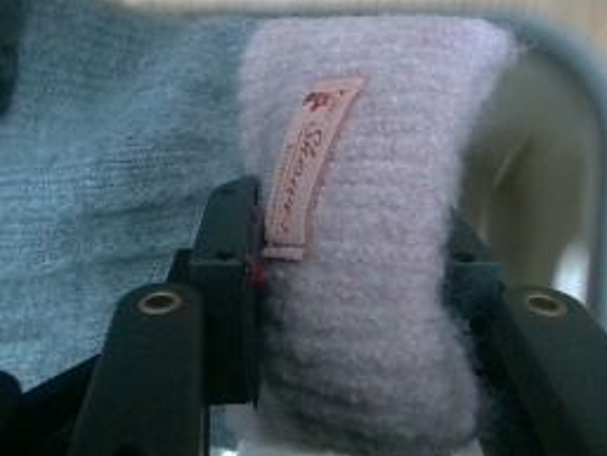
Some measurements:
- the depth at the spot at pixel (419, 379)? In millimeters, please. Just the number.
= 75
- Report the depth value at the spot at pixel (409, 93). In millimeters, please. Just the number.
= 90
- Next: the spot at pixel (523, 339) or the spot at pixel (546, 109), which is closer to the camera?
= spot at pixel (523, 339)
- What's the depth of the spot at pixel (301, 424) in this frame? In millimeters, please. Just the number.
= 87
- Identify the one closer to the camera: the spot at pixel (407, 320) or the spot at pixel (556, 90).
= spot at pixel (407, 320)
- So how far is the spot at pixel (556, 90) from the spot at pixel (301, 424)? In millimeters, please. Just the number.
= 186
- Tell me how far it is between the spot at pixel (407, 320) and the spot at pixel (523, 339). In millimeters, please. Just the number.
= 16
